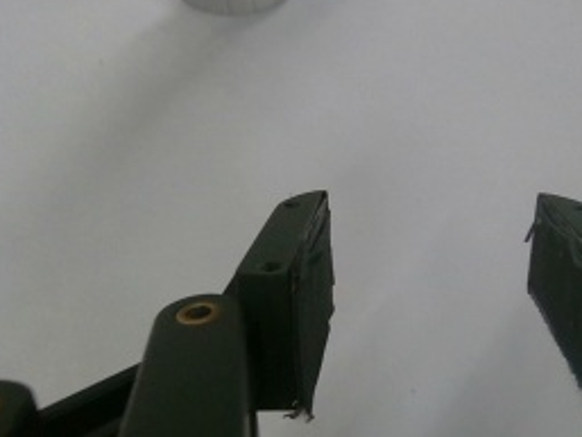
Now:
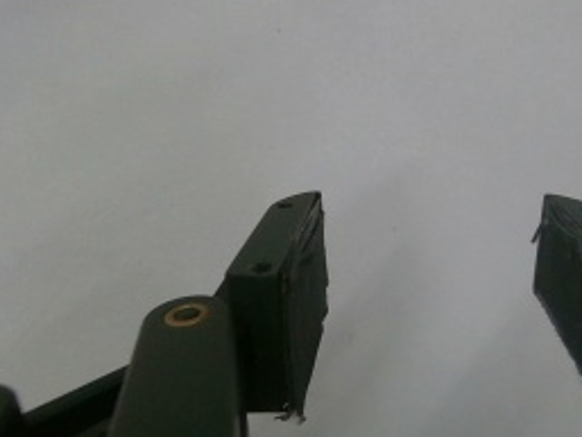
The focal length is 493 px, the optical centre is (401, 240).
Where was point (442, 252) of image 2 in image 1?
[459, 404]
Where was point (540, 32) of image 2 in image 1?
[543, 155]
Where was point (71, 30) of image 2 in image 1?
[100, 220]
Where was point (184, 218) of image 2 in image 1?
hidden
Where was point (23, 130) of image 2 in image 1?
[69, 329]
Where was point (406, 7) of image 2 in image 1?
[410, 148]
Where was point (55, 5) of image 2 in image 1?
[83, 196]
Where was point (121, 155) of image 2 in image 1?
hidden
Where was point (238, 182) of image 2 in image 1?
hidden
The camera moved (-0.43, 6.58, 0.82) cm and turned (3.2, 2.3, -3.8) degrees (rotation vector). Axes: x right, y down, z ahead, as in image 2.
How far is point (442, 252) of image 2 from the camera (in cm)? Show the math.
Match in image 1: (459, 404)
Lens distortion: small
With the camera's turn undone = (459, 404) rotated by (-3.2, -2.3, 3.8) degrees = (428, 437)
Parallax in y = 437 - 252 = 185 px
Pixels from centre = 437 - 240 = 197 px
Depth = (focal length * move down - pixels from centre * move ahead) / parallax = (493 * 6.58 - 197 * 0.82) / 185 = (3243.94 - 161.54) / 185 = 3082.4 / 185 = 16.7 cm
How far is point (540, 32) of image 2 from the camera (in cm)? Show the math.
Match in image 1: (543, 155)
Lens distortion: small
With the camera's turn undone = (543, 155) rotated by (-3.2, -2.3, 3.8) degrees = (525, 193)
Parallax in y = 193 - 32 = 161 px
Pixels from centre = 193 - 240 = -47 px
Depth = (focal length * move down - pixels from centre * move ahead) / parallax = (493 * 6.58 - (-47) * 0.82) / 161 = (3243.94 - (-38.54)) / 161 = 3282.48 / 161 = 20.4 cm
